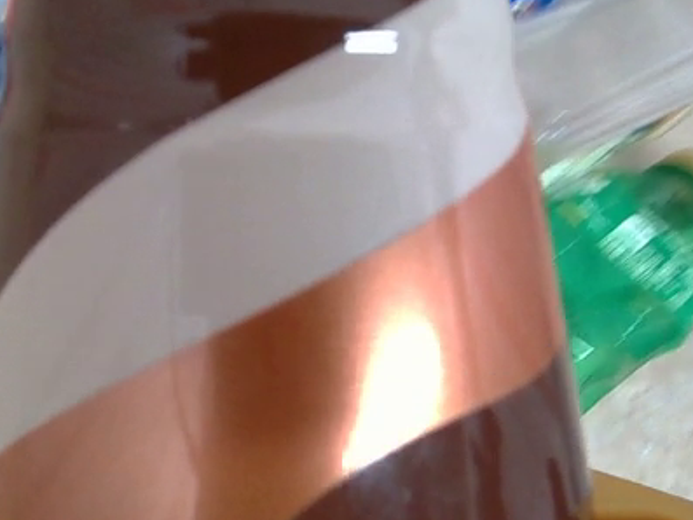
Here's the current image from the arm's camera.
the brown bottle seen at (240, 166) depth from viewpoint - 55 mm
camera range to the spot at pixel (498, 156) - 65 mm
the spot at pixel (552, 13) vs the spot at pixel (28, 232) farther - The spot at pixel (552, 13)
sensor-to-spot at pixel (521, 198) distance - 67 mm
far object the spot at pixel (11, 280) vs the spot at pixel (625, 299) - The spot at pixel (625, 299)
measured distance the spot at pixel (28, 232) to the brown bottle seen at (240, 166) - 20 mm
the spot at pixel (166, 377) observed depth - 52 mm
